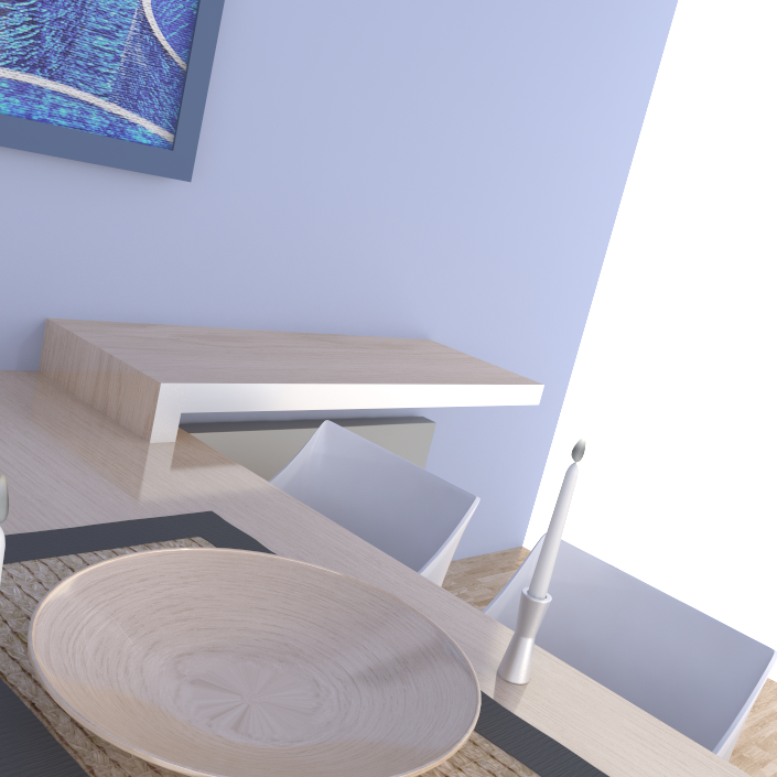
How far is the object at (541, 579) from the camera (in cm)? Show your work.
Opposite edges: (580, 439), (511, 682)
Physical span ≈ 33.4 cm
Span in the image = √((580 − 511)² + (682 − 439)²) = 253 px
Focal length ≈ 980 px
Depth = focal length × physical span / span in the image = 980 × 33.4 / 253 = 129.4 cm
